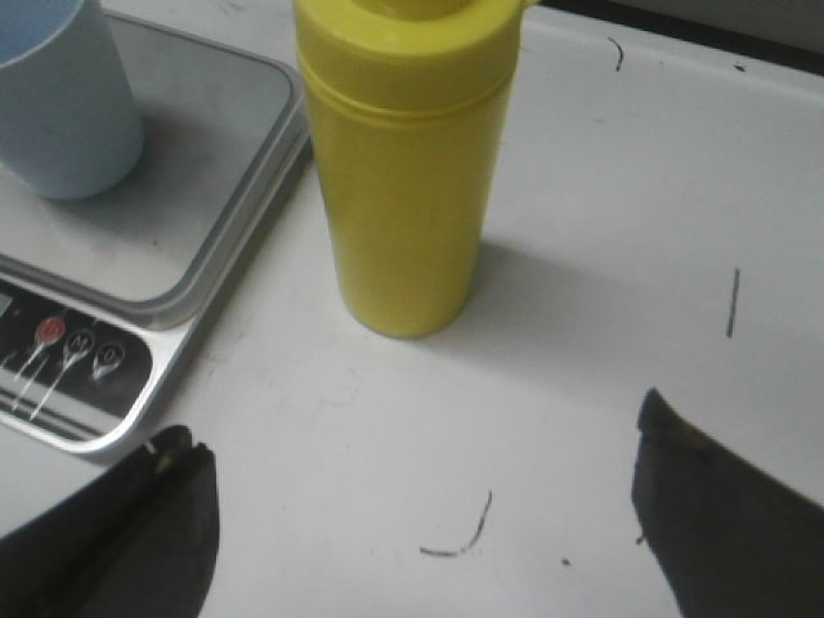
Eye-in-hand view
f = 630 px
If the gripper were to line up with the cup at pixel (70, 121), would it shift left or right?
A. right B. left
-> B. left
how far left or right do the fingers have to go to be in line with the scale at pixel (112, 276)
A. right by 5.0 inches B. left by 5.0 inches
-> B. left by 5.0 inches
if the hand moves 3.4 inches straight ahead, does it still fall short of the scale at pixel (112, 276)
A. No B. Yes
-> B. Yes
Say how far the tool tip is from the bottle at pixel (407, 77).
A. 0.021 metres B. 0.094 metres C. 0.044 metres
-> B. 0.094 metres
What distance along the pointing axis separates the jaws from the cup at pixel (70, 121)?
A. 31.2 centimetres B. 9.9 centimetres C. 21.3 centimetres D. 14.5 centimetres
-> D. 14.5 centimetres
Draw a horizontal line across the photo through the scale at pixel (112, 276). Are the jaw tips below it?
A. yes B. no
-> A. yes
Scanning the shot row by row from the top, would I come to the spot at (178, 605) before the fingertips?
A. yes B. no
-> B. no
